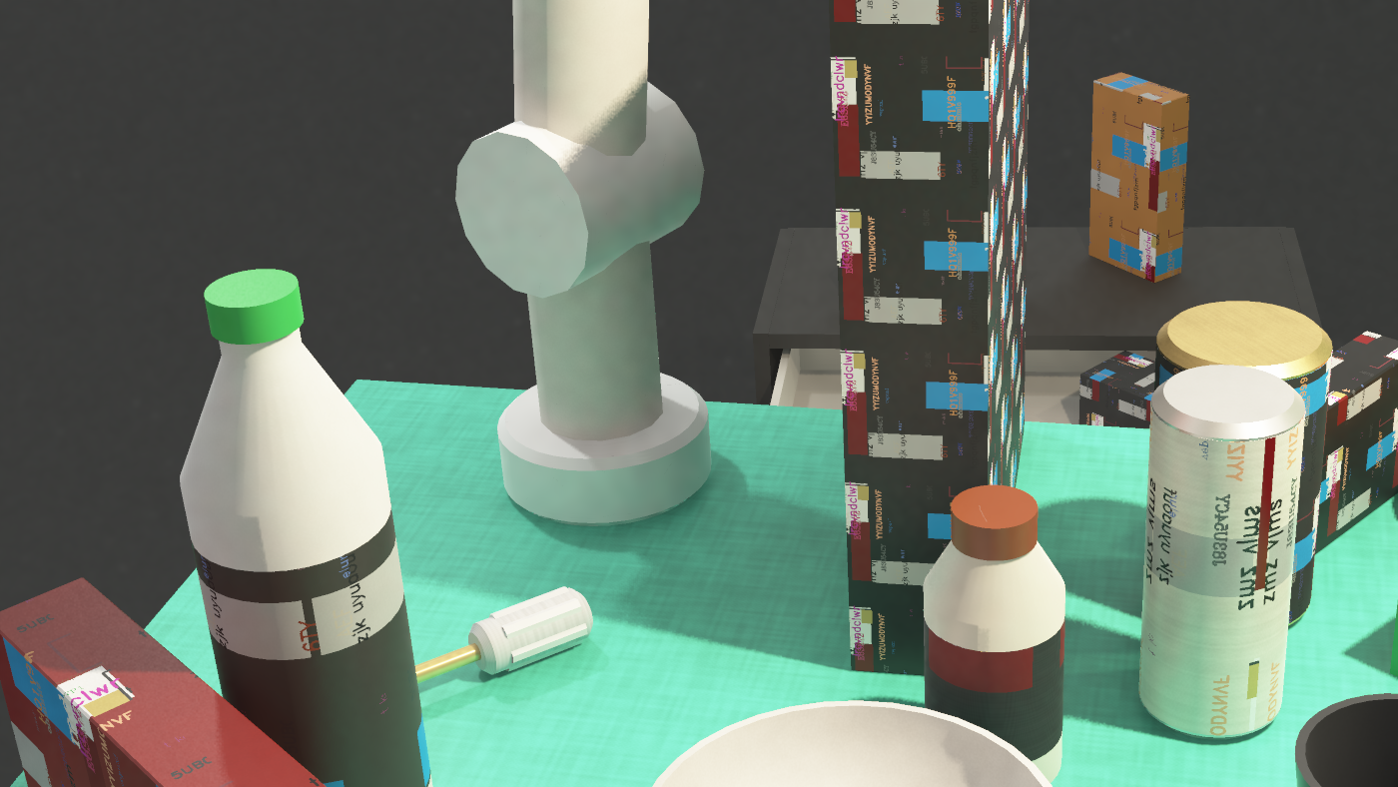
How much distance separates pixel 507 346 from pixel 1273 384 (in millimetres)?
2523

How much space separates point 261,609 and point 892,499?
24.3 cm

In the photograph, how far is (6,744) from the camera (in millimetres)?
2366

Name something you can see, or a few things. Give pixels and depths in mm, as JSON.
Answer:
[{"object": "can", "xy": [1219, 548], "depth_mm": 737}]

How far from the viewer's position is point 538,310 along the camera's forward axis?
92.6 centimetres

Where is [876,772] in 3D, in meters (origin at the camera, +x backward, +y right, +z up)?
(-0.739, 0.063, -0.134)

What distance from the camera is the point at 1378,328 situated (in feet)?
10.127

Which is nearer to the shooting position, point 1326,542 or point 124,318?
point 1326,542

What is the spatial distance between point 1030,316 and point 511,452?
1197 millimetres

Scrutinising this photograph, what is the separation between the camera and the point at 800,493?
960mm

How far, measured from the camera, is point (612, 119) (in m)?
0.875

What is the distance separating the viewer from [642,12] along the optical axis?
2.837 feet

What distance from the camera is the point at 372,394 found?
1077 millimetres

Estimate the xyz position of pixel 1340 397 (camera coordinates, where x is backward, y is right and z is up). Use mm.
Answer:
(-862, 265, -2)

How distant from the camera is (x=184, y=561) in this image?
2700 millimetres

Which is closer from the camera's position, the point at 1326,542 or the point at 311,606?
the point at 311,606

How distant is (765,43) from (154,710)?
12.763ft

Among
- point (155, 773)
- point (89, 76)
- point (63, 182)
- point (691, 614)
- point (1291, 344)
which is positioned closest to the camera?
point (155, 773)
